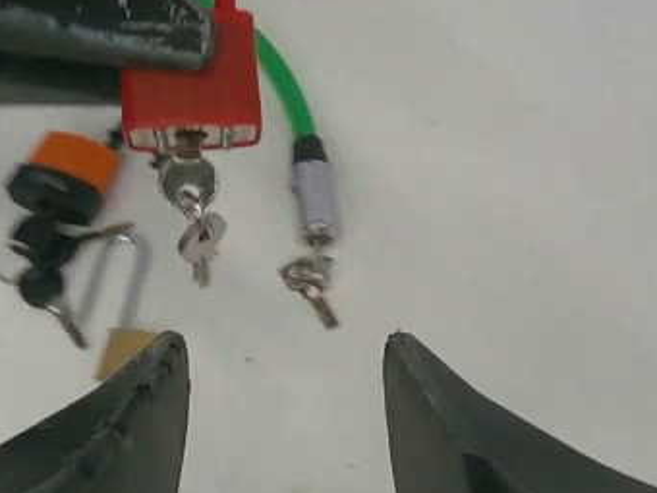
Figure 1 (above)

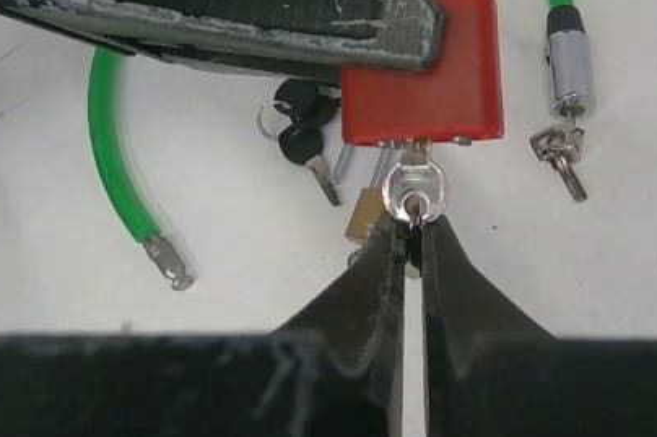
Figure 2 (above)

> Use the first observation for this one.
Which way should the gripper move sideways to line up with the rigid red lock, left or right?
left
